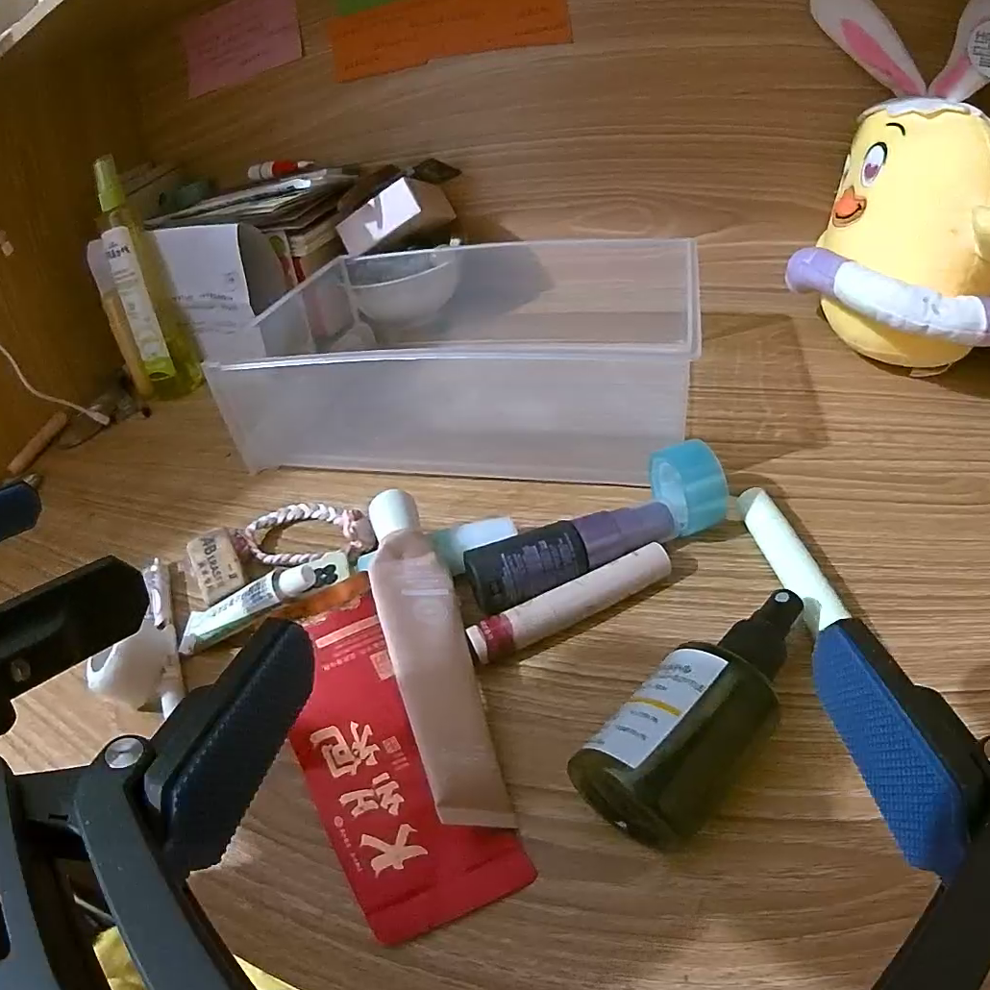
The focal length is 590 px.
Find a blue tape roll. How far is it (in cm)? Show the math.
Location: (687, 478)
Opposite edges: (672, 446), (708, 527)
Apparent span = √((708 - 672)² + (527 - 446)²) = 89 px
Real span ≈ 3.6 cm
Depth = focal length · real span / apparent span = 590 · 3.6 / 89 = 23.9 cm
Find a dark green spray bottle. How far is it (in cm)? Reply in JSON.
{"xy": [660, 764], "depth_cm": 13.5}
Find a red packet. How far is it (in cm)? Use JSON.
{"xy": [420, 873], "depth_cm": 14.1}
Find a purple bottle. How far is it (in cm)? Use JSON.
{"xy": [506, 574], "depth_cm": 21.5}
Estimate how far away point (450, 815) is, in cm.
14.7
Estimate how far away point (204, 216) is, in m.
0.394
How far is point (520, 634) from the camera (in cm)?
20.7
